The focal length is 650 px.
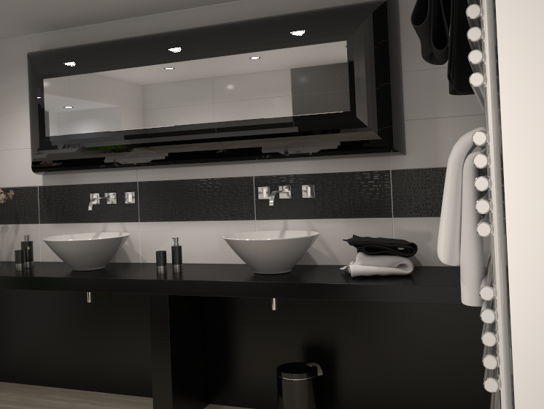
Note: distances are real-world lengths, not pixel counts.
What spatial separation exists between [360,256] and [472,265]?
235 centimetres

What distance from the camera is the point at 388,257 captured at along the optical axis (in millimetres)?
3436

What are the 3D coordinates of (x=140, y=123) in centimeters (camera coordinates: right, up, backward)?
(-84, 51, -406)

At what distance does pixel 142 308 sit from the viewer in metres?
4.21

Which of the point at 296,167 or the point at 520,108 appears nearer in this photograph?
the point at 520,108

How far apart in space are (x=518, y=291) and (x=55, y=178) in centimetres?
430

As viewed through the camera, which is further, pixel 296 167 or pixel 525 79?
pixel 296 167

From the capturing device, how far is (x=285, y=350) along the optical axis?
3.88m

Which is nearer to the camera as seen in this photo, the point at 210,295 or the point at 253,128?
the point at 210,295

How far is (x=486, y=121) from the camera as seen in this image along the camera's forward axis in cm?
100

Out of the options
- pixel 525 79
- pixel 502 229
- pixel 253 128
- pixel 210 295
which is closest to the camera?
pixel 525 79

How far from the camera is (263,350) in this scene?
3931 millimetres

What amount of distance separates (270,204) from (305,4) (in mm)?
1249

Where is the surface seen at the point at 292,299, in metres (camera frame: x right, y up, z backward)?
(0.12, -0.56, -3.85)

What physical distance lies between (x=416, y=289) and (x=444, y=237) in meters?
2.09

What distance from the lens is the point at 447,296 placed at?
3089mm

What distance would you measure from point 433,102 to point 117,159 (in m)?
2.02

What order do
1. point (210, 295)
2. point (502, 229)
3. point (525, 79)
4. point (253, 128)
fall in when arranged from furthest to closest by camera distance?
point (253, 128)
point (210, 295)
point (502, 229)
point (525, 79)

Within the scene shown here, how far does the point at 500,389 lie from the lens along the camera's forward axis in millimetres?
1013

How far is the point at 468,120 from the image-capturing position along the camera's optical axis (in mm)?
3644

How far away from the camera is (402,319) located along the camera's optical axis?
3.64m

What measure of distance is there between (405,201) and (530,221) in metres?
3.08

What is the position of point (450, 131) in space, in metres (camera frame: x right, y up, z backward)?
(1.00, 0.41, -3.68)
